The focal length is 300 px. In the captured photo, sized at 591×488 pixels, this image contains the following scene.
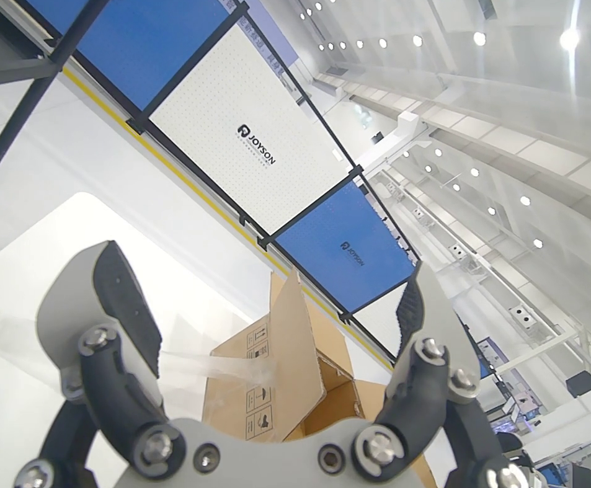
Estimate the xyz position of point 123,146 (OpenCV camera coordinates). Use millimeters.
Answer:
(-1159, -663, 1890)

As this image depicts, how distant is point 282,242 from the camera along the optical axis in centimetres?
294.0

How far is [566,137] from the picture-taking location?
16.769 ft

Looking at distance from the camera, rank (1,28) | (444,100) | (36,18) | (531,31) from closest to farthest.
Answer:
(1,28) → (36,18) → (531,31) → (444,100)

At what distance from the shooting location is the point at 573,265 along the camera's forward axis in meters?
5.912

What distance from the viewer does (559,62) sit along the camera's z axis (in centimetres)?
459.2

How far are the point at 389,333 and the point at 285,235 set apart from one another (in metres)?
2.001

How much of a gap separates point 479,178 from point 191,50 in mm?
6591

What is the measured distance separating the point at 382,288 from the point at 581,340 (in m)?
4.889

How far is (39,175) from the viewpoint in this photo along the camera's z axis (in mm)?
1210

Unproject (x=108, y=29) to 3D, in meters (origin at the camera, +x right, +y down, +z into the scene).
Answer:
(-1.265, -1.465, 1.850)

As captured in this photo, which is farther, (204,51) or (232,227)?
(232,227)

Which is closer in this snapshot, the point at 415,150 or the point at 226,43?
the point at 226,43

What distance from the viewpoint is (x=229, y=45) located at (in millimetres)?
2009

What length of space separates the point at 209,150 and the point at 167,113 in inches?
16.13

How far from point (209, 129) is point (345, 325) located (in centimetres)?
253.8

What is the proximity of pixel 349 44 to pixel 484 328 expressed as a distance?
7143 mm

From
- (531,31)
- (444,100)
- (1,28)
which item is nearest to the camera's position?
(1,28)

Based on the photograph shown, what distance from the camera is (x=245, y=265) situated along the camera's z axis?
234.8 cm

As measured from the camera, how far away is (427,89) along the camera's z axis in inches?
262.82

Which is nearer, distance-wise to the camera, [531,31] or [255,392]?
[255,392]

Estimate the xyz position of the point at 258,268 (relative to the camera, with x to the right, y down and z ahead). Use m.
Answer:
(-0.310, 0.207, 2.525)

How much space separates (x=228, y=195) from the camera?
259.2 cm
